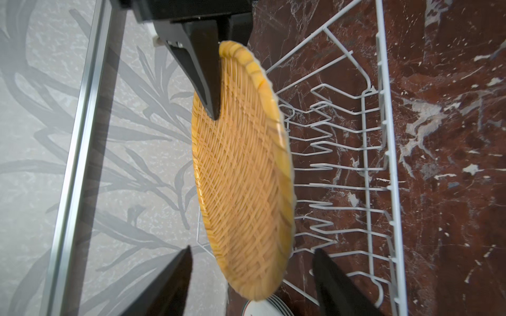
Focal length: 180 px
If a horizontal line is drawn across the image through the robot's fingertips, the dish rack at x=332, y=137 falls above it.
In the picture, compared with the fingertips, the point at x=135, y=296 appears lower.
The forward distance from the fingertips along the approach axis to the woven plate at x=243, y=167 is 2 in.
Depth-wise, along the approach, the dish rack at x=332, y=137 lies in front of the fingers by 9 in.
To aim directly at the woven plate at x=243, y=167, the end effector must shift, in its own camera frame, up.
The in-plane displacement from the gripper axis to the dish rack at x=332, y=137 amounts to 6 in right and 1 in down.
